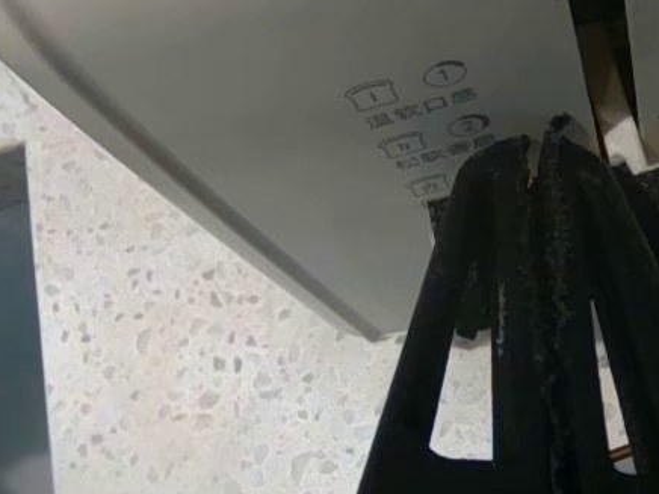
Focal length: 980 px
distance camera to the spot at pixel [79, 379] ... 257 mm
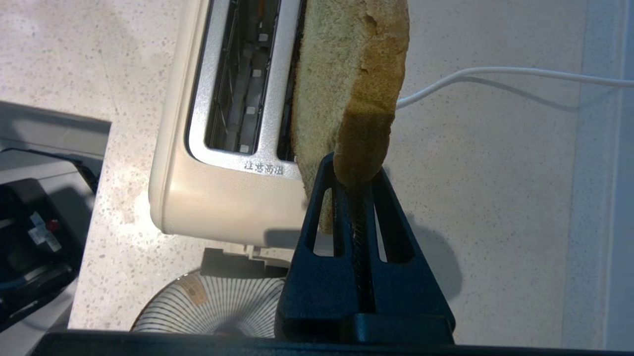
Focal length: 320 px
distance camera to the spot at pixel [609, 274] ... 408 mm
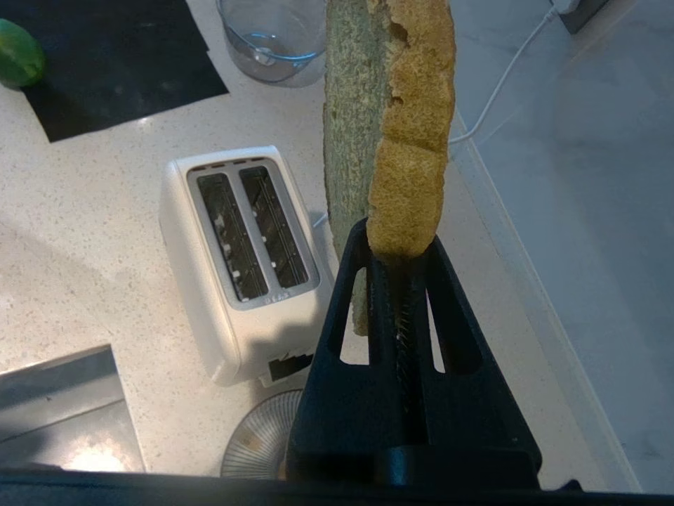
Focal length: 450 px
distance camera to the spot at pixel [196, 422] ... 512 mm
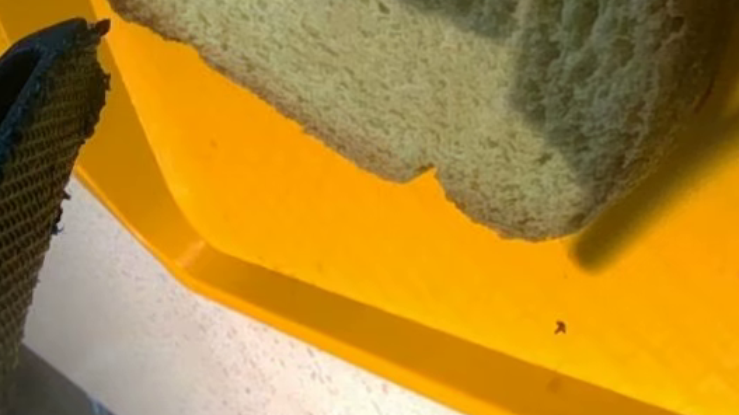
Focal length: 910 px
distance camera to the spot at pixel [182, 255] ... 318 mm
